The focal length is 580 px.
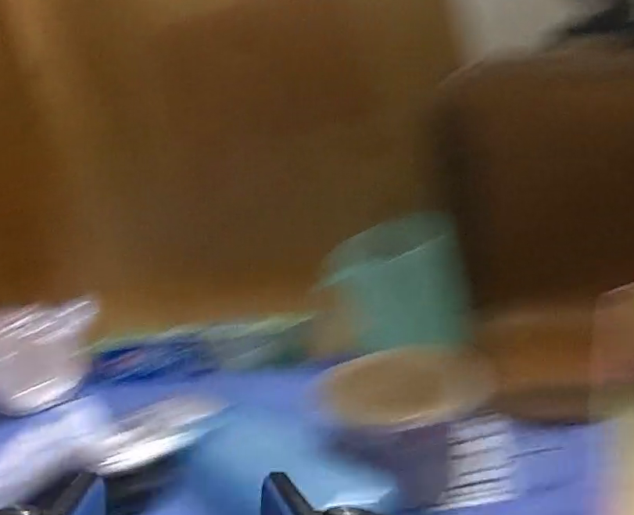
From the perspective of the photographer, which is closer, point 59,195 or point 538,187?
point 538,187

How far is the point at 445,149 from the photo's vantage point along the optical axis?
49.2cm

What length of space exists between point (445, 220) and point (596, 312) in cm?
15.5

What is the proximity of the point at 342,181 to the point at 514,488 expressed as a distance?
0.322 metres

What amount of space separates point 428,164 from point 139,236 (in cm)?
29.1

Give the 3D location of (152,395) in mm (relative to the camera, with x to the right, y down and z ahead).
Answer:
(-135, 115, 462)

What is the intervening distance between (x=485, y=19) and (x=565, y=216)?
0.582 ft

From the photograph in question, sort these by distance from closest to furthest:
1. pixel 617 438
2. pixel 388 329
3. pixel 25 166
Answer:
pixel 617 438, pixel 388 329, pixel 25 166

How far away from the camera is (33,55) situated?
52.9cm

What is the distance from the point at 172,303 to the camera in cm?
58.8

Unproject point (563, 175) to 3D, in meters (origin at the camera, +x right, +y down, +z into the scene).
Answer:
(0.210, -0.073, 0.460)

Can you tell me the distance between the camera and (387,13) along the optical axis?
0.476 m

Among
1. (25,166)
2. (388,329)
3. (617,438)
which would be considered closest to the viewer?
(617,438)

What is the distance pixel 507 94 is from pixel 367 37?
12.7cm

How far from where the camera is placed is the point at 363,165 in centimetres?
52.1

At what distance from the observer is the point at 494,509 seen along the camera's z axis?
0.856 ft

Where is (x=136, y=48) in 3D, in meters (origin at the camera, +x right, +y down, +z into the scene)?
(-0.161, -0.204, 0.515)

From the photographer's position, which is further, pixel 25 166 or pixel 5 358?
pixel 25 166

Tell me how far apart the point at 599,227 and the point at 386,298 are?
0.204m

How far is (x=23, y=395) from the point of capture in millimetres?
458

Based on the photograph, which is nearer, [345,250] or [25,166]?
[345,250]

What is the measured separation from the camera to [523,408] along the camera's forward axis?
0.349 metres

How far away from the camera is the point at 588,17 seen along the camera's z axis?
449 mm
